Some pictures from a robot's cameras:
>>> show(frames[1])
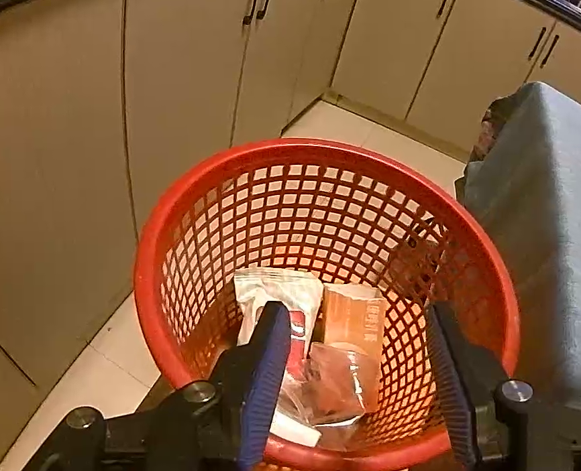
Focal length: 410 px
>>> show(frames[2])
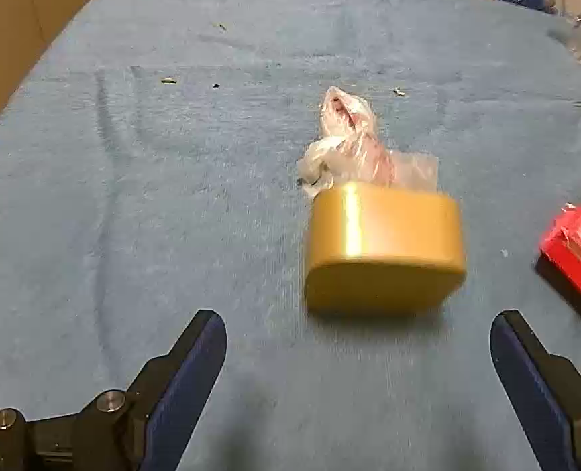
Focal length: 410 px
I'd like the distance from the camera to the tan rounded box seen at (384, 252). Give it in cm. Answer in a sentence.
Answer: It's about 14.0 cm away.
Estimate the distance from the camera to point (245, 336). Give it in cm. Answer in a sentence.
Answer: The camera is 18.5 cm from point (245, 336).
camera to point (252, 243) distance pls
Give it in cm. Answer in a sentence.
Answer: It's 21.2 cm away.
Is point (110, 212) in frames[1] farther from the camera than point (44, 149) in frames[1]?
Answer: Yes
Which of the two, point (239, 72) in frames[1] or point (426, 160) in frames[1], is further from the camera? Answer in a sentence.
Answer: Point (426, 160) in frames[1] is the more distant one.
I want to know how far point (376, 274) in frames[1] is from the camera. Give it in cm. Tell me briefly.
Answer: Roughly 31.4 cm.
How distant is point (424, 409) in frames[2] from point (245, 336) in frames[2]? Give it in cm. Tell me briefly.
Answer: Roughly 8.7 cm in a straight line.
